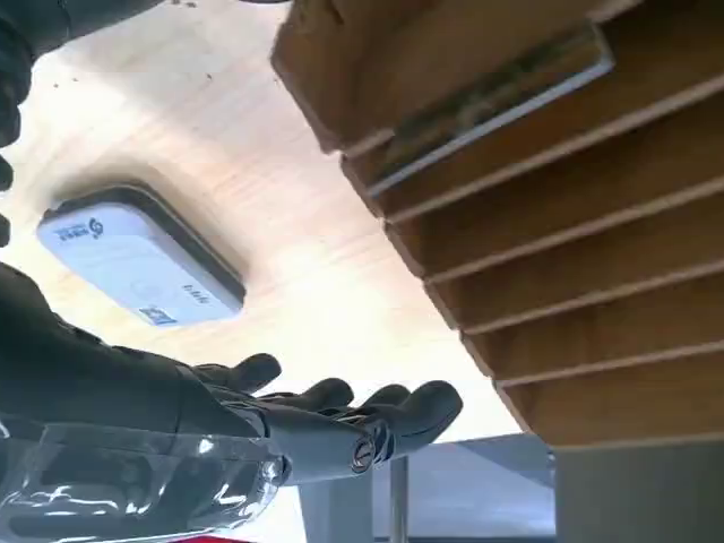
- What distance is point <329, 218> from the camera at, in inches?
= 12.7
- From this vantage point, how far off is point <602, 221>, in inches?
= 6.0
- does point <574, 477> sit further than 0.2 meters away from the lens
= Yes
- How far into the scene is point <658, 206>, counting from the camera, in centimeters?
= 14.4
